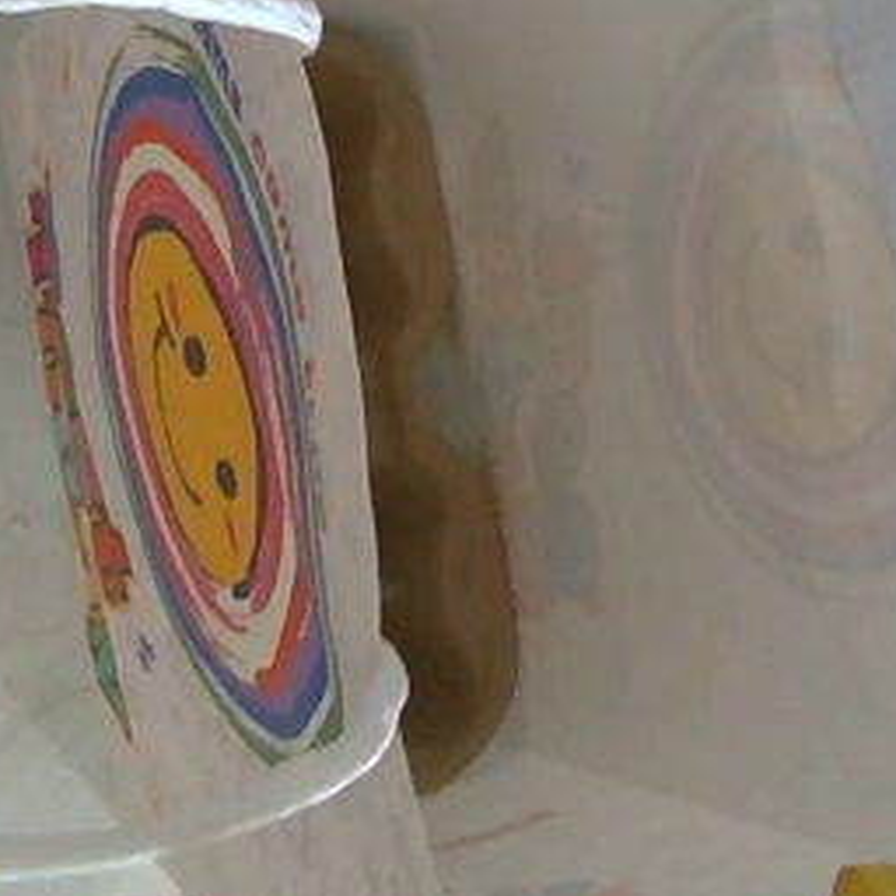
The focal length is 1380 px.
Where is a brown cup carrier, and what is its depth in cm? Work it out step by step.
Pixel: (446, 575)
Endpoints: (372, 48), (467, 763)
Span in pixels = sqrt((467 - 372)^2 + (763 - 48)^2) = 721 px
Actual span: about 20.2 cm
Distance = focal length * actual span / span in pixels = 1380 * 20.2 / 721 = 38.7 cm
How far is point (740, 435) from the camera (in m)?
0.284
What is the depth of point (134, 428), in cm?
25.0
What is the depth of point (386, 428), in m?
0.385
